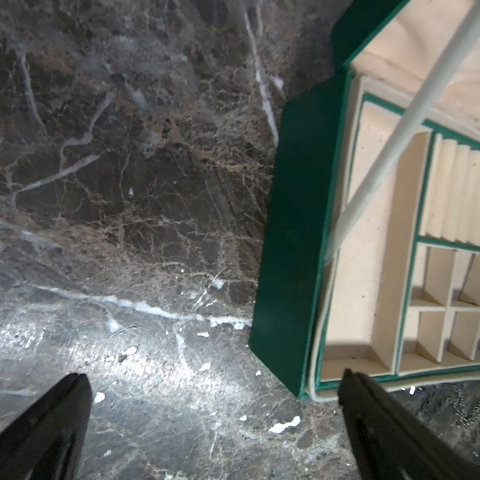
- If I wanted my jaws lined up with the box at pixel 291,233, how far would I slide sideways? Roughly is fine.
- right 0.05 m
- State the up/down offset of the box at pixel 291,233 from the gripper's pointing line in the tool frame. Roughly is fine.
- up 0.01 m
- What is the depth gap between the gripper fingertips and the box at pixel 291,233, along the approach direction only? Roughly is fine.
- 0.09 m
